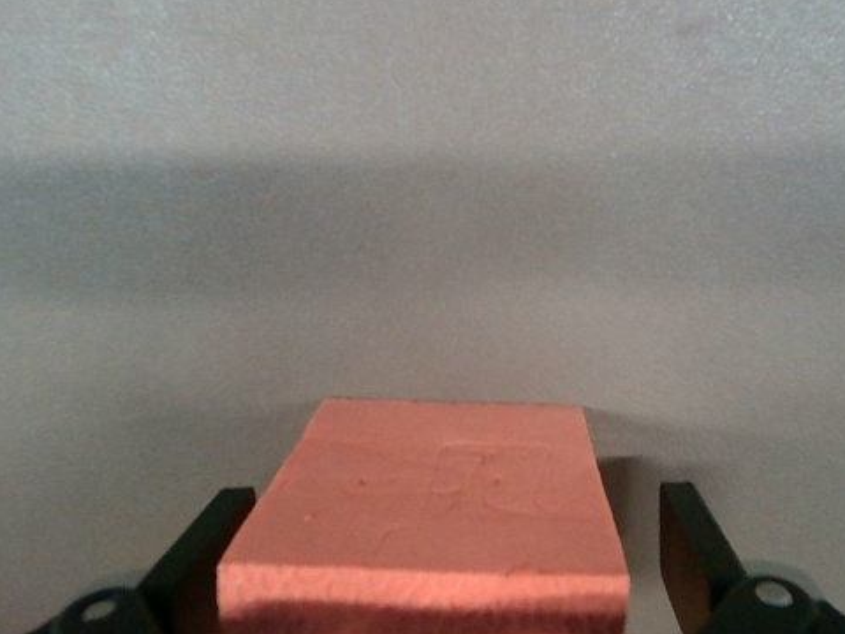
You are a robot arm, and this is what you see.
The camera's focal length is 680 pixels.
Q1. Please tell me the depth of the pink block as seen from the camera. In cm, please.
A1. roughly 11 centimetres

